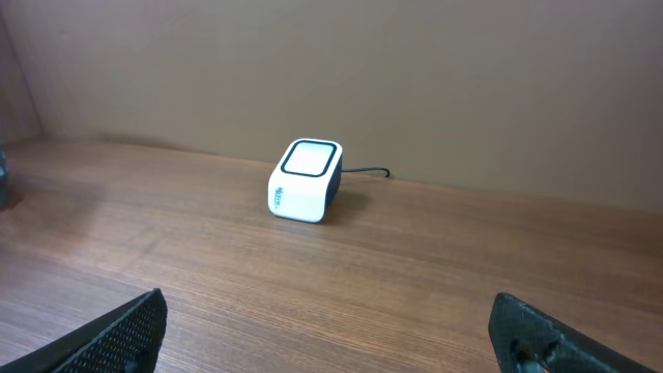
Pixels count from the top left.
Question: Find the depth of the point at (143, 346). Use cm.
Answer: approximately 8.3 centimeters

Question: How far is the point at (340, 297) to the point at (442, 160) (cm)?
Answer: approximately 34.8 centimeters

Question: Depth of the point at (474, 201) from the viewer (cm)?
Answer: approximately 54.7 centimeters

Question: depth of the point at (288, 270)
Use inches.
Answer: approximately 15.5 inches

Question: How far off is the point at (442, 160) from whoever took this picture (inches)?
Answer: approximately 23.4 inches

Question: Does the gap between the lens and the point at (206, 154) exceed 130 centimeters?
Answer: no

